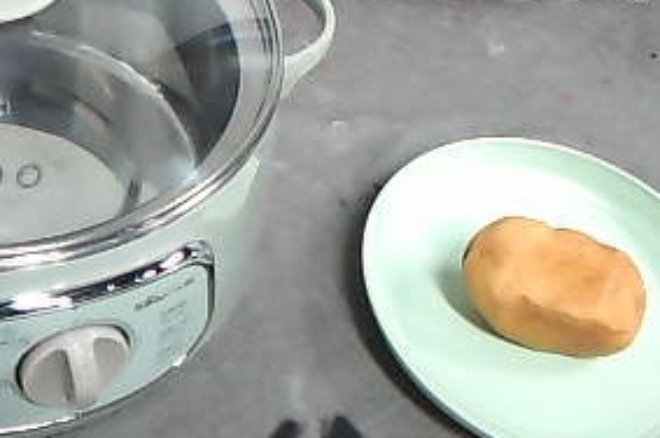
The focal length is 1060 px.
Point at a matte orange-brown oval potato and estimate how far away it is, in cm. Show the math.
Location: (556, 290)
Edge pixels: (463, 264), (641, 314)
Apparent size = sqrt((641 - 463)^2 + (314 - 264)^2) = 185 px
Physical size ≈ 8.7 cm
Depth = focal length * physical size / apparent size = 1060 * 8.7 / 185 = 49.8 cm
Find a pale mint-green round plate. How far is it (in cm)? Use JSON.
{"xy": [628, 411], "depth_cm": 51.7}
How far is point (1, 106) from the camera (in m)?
0.532
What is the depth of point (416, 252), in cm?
56.1
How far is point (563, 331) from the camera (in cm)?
50.8
